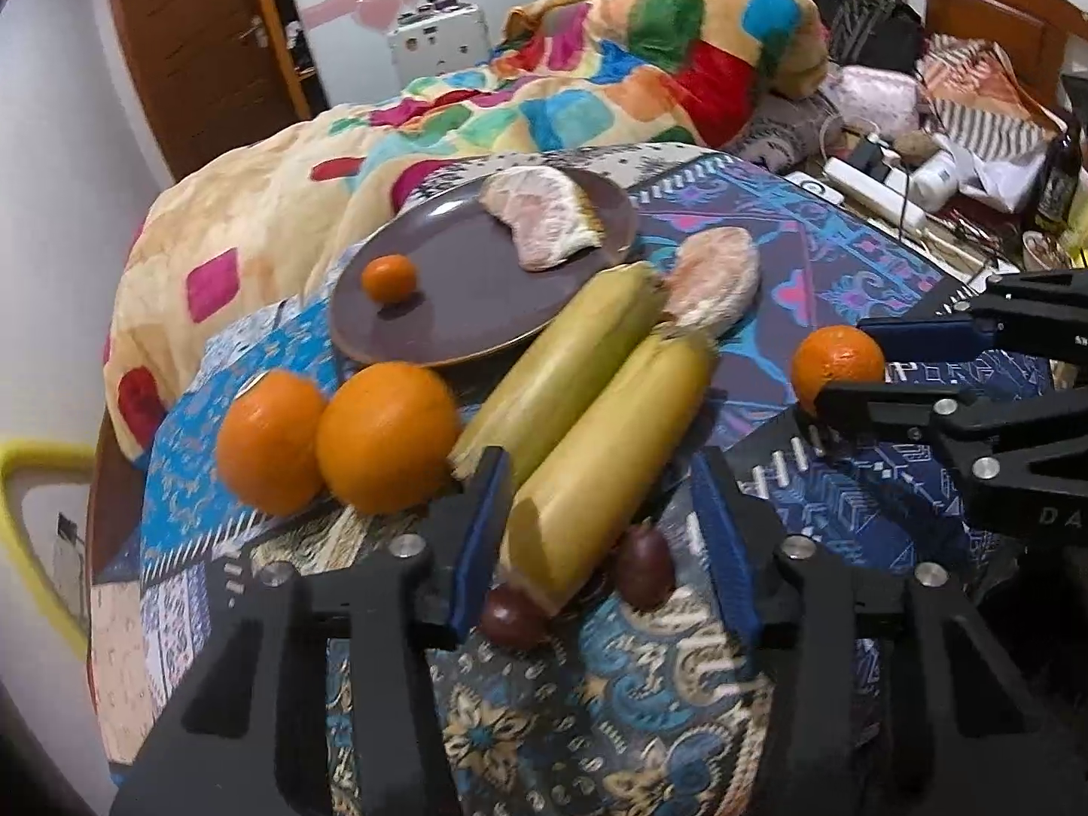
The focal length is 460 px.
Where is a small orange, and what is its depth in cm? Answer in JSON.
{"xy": [842, 353], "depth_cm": 14.5}
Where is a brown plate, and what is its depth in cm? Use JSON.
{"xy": [479, 302], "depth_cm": 24.9}
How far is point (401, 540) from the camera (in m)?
0.075
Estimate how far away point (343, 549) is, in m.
0.159
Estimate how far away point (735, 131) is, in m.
0.594
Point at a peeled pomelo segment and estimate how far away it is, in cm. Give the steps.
Pixel: (541, 203)
Endpoints: (512, 231), (579, 189)
Apparent size = √((579 - 512)² + (231 - 189)²) = 79 px
True size ≈ 4.8 cm
Depth = focal length × true size / apparent size = 460 × 4.8 / 79 = 27.9 cm
